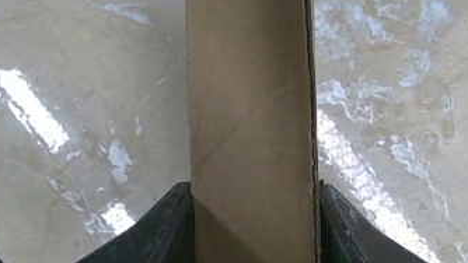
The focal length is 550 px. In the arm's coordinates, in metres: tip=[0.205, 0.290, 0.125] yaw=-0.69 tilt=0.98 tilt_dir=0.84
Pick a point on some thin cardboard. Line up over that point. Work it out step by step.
Thin cardboard: pixel (252, 105)
Going straight down, the gripper lands at: (256, 194)
Offset right in the picture ≈ -0.002 m
Offset up in the picture ≈ 0.022 m
Picture right, in the arm's axes = (cos(yaw), sin(yaw)) = (cos(-0.69), sin(-0.69)) = (0.771, -0.637)
Picture up, in the arm's axes = (-sin(yaw), cos(yaw)) = (0.637, 0.771)
Move = offset right * picture right + offset up * picture up = -0.002 * (0.771, -0.637) + 0.022 * (0.637, 0.771) = (0.012, 0.018) m
New position = tip + move = (0.205, 0.290) + (0.012, 0.018) = (0.217, 0.308) m
Length of the move = sqrt(0.012^2 + 0.018^2) = 0.022 m
Lined up before moving (within 0.02 m)? 0.022 >= 0.02, so no
